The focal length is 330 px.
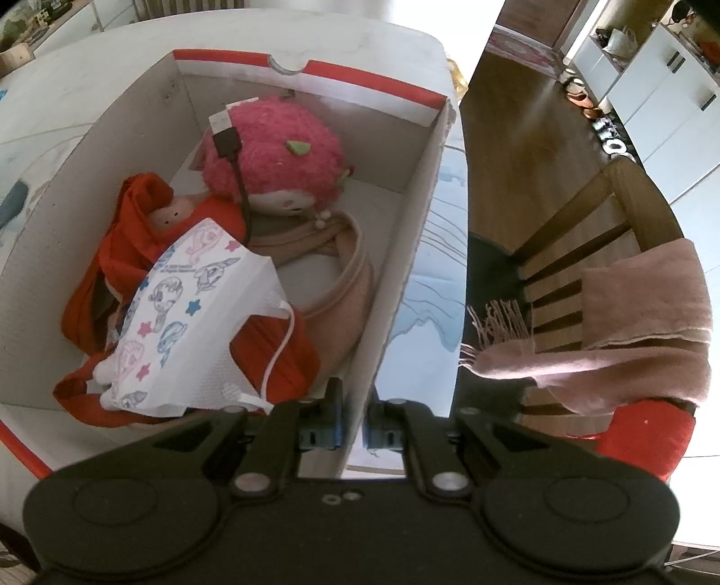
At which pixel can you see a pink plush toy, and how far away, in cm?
(275, 149), 16.4 cm

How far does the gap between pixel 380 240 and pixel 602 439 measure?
336mm

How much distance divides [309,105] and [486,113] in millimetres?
1590

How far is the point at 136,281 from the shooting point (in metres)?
0.16

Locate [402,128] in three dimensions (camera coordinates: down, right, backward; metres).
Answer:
(-0.118, 0.031, -0.198)

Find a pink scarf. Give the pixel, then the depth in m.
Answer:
[630,333], 0.323 m

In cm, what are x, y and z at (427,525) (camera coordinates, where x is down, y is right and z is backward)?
(3.6, 1.2, -4.6)

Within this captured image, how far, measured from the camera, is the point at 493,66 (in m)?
1.57

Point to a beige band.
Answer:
(347, 270)

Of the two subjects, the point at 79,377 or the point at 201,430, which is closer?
the point at 201,430

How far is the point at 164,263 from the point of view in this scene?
0.15 metres

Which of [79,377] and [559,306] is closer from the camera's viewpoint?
[79,377]

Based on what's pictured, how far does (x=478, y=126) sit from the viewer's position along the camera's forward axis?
132.8 cm

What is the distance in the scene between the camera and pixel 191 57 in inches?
6.73

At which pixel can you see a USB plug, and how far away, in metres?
(227, 137), 0.158 metres

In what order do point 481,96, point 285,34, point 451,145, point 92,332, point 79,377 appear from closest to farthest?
point 79,377 < point 92,332 < point 451,145 < point 285,34 < point 481,96

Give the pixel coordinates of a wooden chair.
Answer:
(599, 216)

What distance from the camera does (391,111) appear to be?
0.613 ft

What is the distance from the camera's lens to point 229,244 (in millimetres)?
156

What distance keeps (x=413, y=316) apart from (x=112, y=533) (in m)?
0.22

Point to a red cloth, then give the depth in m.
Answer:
(135, 252), 0.164 m

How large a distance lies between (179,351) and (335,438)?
78 millimetres

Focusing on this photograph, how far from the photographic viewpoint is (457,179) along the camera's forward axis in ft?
0.93
